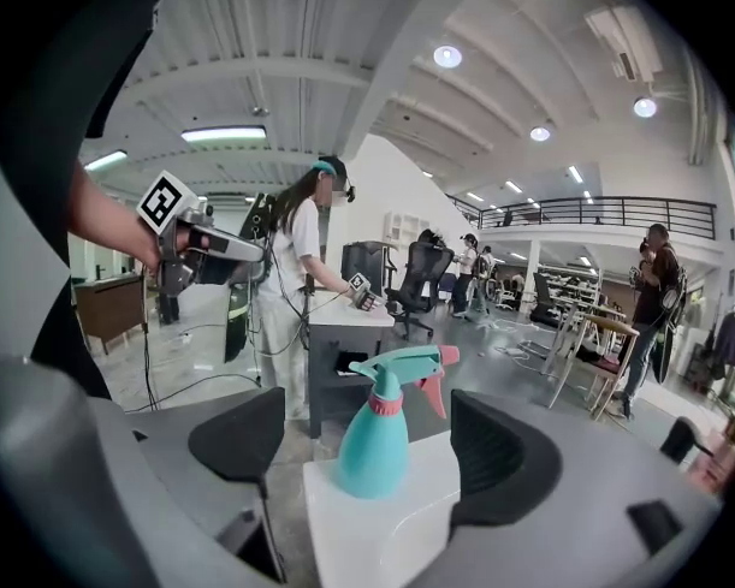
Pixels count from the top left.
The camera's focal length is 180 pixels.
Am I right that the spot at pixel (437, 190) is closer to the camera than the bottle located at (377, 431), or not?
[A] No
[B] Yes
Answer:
A
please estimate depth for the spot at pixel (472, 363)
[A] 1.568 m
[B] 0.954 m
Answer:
A
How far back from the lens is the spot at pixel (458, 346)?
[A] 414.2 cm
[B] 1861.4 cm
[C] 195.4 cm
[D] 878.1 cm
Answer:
C
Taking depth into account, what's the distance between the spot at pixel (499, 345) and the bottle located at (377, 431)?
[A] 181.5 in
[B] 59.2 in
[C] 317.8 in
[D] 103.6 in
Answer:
D
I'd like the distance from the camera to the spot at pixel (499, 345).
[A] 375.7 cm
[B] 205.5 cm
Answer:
B
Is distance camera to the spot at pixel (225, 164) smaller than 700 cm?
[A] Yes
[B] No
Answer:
A
